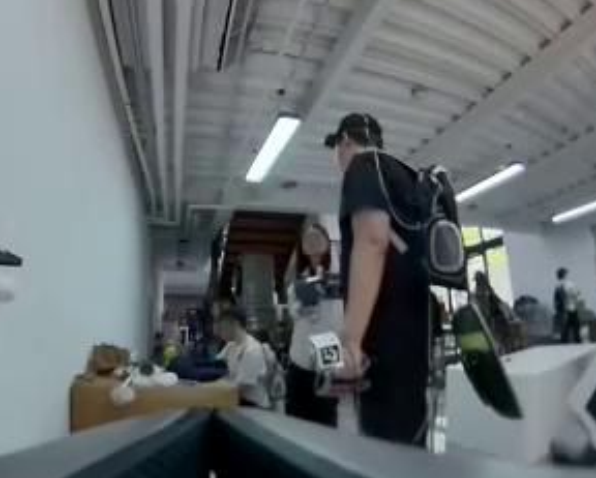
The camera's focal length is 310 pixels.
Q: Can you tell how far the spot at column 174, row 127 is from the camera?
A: 2.37 meters from the camera.
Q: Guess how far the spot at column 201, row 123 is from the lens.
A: Approximately 2.82 meters.
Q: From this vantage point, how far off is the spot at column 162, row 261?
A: Approximately 3.94 meters.
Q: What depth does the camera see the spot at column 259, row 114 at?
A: Looks like 2.84 meters.
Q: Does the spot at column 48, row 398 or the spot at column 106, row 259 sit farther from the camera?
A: The spot at column 106, row 259 is further.
